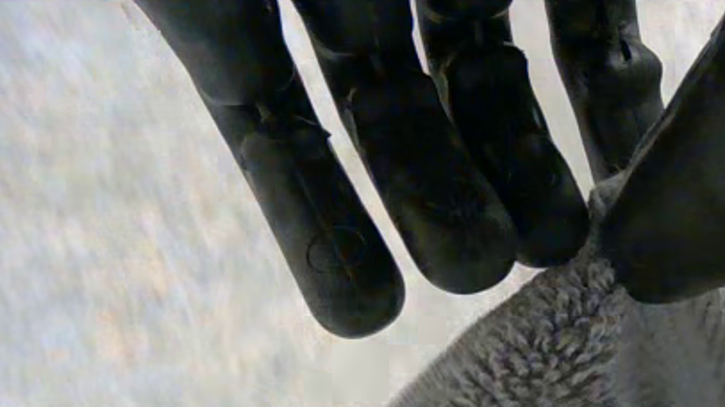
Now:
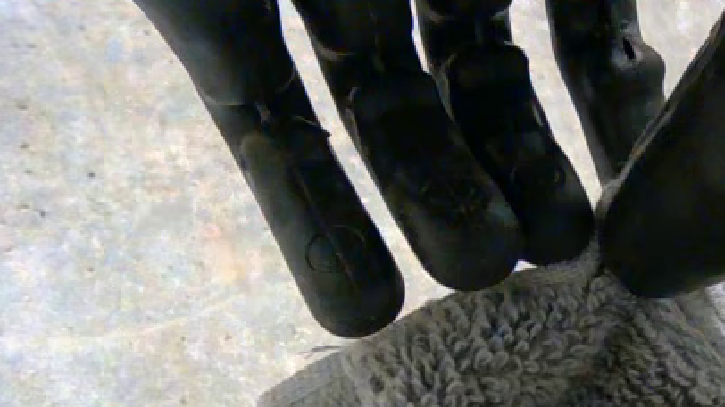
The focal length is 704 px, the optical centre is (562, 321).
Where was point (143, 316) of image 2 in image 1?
[32, 387]
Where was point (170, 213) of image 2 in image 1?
[63, 295]
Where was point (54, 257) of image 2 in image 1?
out of view
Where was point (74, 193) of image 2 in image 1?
out of view
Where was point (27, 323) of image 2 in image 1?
out of view
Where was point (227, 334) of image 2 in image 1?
[112, 405]
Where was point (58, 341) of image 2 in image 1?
out of view
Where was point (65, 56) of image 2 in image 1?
out of view
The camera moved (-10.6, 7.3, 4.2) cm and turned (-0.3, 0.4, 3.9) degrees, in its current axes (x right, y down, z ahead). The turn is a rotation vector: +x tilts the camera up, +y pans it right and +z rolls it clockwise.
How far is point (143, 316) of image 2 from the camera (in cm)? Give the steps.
Match in image 1: (32, 387)
Lens distortion: too large to triangulate
Depth by eye: about 44.8 cm
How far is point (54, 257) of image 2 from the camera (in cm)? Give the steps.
Match in image 1: out of view, so can't triangulate
Depth by eye: about 42.6 cm
